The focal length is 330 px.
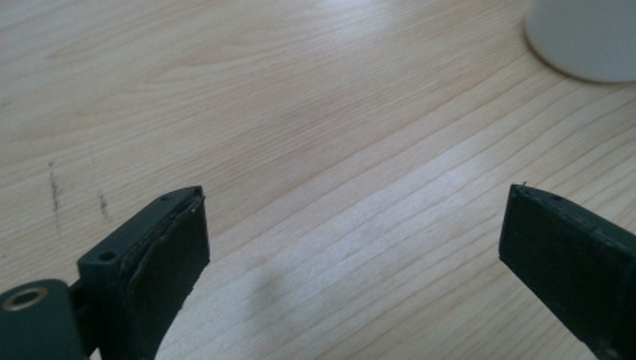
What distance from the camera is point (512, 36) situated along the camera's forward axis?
17.9 cm

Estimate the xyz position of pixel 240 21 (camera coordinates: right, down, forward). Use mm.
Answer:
(-48, -98, 201)

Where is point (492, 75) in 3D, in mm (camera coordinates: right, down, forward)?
(91, -54, 168)

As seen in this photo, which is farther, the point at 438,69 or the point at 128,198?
the point at 438,69

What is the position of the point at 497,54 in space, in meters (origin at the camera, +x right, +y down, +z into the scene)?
(0.096, -0.068, 0.174)

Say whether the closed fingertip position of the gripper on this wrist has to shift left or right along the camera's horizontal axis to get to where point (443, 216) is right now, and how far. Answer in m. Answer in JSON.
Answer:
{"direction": "right", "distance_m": 0.043}

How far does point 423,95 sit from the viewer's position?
16.6 cm

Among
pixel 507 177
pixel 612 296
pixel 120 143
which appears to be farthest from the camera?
pixel 120 143

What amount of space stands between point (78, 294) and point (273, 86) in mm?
138

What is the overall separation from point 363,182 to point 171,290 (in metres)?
0.094

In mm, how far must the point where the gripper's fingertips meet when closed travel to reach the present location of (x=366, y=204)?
31

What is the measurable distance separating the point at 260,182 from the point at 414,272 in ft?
0.253

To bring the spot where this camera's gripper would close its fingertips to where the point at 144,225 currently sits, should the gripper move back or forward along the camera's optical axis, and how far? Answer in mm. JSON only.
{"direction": "back", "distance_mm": 44}

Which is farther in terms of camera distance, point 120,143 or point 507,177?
point 120,143

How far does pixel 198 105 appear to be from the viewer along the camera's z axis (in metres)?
0.174

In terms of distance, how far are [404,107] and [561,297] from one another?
11.0 centimetres

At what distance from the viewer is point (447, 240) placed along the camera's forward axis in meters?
0.132

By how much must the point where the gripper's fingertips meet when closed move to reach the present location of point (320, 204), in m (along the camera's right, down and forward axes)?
(-0.009, 0.003, 0.030)

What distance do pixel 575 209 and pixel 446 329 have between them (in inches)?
2.59

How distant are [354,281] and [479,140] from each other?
0.288 feet

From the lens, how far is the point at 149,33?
0.203 metres

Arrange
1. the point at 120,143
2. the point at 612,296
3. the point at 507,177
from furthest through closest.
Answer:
the point at 120,143 > the point at 507,177 > the point at 612,296

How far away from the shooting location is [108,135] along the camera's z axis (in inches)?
6.68

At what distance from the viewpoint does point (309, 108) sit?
6.58 inches

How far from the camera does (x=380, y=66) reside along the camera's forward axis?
17.6 centimetres

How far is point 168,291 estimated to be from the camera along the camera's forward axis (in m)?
0.073

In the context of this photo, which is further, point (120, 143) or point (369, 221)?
point (120, 143)
